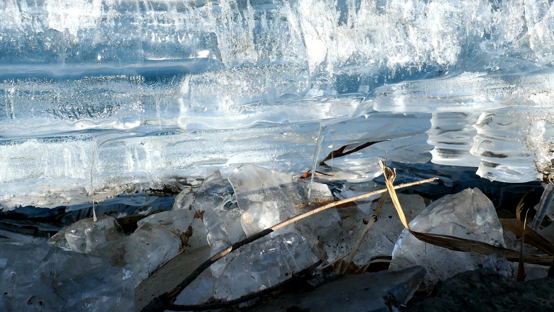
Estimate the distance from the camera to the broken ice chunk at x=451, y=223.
61.9 cm.
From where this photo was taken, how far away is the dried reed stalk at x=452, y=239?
About 58.9 cm from the camera.
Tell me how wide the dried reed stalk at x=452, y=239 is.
Just about 1.2 cm.
